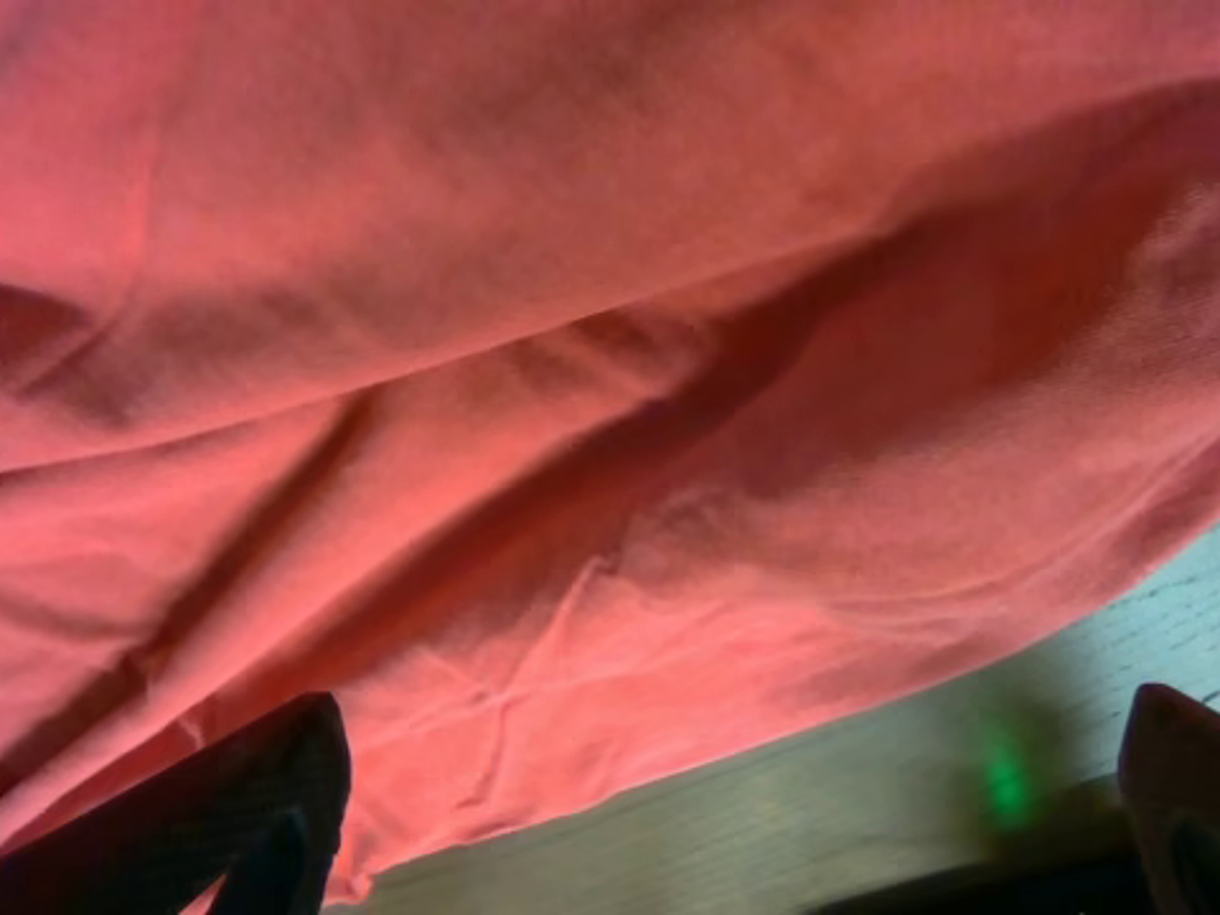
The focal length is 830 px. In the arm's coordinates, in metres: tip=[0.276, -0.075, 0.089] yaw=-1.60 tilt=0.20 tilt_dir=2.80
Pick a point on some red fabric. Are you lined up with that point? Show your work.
Red fabric: at (585, 377)
Spot straight below the gripper: (760, 335)
Offset right in the image ≈ -0.040 m
Offset up in the image ≈ -0.013 m
Image right, in the arm's axes = (cos(yaw), sin(yaw)) = (cos(-1.60), sin(-1.60)) = (-0.029, -1.000)
Image up, in the arm's axes = (-sin(yaw), cos(yaw)) = (1.000, -0.029)
Move = offset right · image right + offset up · image up = -0.040 · (-0.029, -1.000) + (-0.013) · (1.000, -0.029) = (-0.012, 0.040) m
Target = tip + move = (0.276, -0.075) + (-0.012, 0.040) = (0.264, -0.035) m
Distance to move = √((-0.012)² + 0.040²) = 0.042 m
Lined up (within 0.02 m)? 0.042 ≥ 0.02, so no
